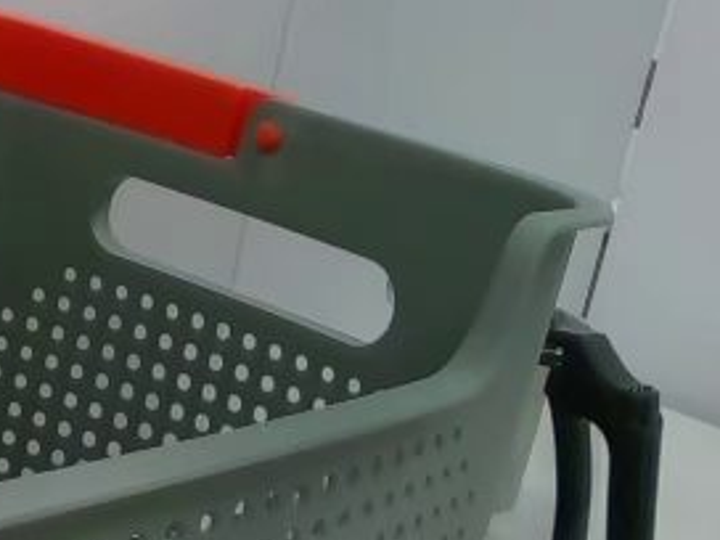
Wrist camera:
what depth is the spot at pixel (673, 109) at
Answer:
40.2 inches
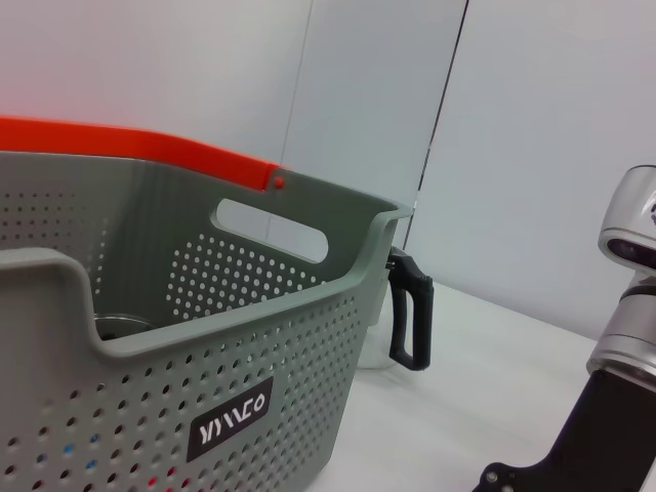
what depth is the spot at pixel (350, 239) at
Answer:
17.7 inches
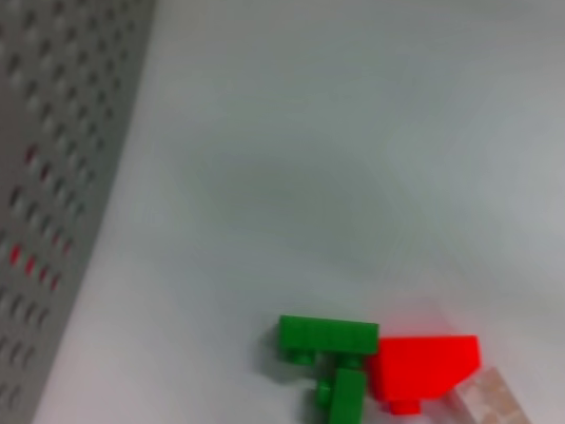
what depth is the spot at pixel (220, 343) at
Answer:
8.3 inches
